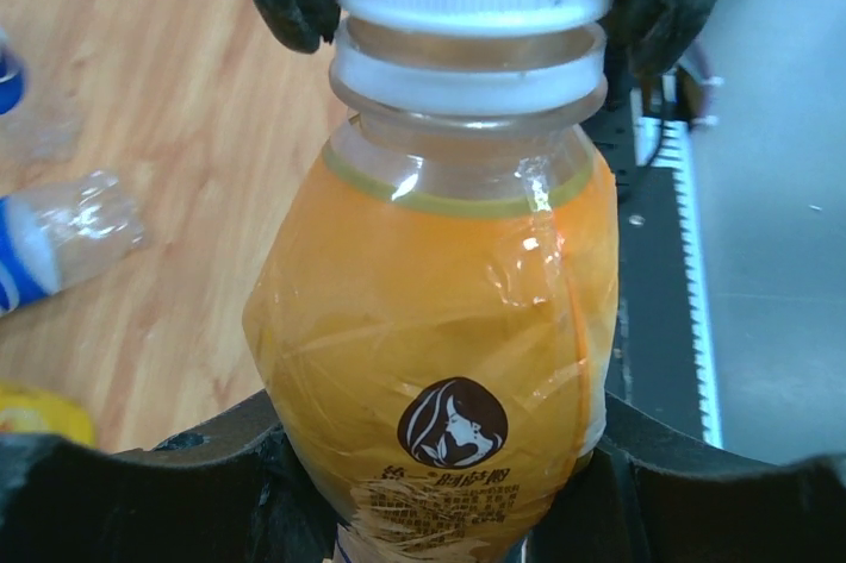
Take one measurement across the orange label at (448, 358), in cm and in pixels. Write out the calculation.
Actual span ≈ 4.7 cm
Opposite edges: (254, 352), (606, 363)
Span in pixels = √((606 - 254)² + (363 - 352)²) = 352 px
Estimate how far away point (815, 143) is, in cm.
44.7
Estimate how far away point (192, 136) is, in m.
0.393
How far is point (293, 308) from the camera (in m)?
0.063
